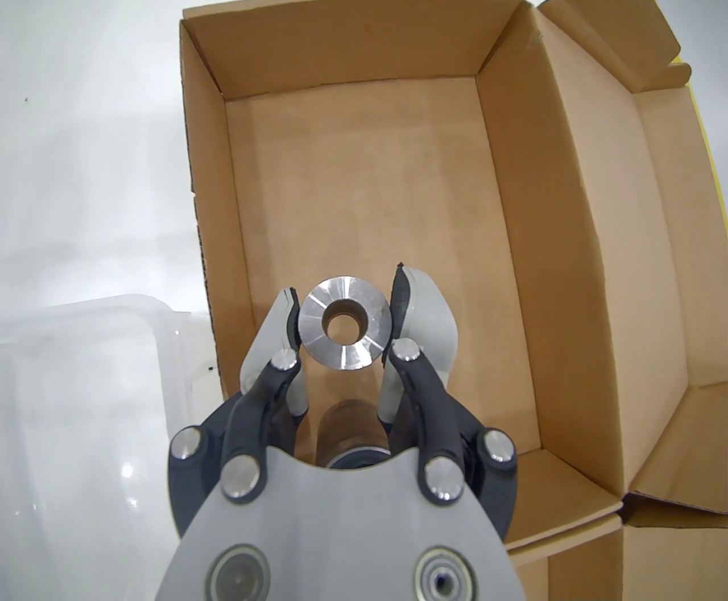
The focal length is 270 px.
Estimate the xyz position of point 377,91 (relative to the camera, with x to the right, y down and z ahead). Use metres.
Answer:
(0.017, -0.152, 0.204)

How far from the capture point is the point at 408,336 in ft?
0.327

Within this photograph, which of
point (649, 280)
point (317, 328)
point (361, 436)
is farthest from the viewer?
point (649, 280)

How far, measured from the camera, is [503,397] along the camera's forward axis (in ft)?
0.661

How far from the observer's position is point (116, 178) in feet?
0.633

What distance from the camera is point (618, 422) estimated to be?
0.465 ft

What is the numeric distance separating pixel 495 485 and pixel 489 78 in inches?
10.03

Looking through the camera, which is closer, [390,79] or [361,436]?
[361,436]

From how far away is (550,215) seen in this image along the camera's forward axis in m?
0.168

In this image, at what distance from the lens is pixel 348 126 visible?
202mm

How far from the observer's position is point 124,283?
0.190 m

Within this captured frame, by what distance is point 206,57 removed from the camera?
0.523 feet

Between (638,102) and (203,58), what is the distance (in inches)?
15.30

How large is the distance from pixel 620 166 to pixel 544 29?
0.107 metres

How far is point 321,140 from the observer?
0.201 metres

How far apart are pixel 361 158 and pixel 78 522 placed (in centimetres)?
34.6

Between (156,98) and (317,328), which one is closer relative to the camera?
(317,328)

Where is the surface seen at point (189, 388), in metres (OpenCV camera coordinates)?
(-0.118, 0.071, 0.189)

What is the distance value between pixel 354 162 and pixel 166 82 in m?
0.159

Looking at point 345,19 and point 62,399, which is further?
point 62,399

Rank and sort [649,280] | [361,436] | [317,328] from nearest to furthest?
[317,328] → [361,436] → [649,280]

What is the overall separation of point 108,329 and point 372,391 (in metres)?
0.194

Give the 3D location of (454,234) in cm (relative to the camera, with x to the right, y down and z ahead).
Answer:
(7.4, -4.1, 20.4)
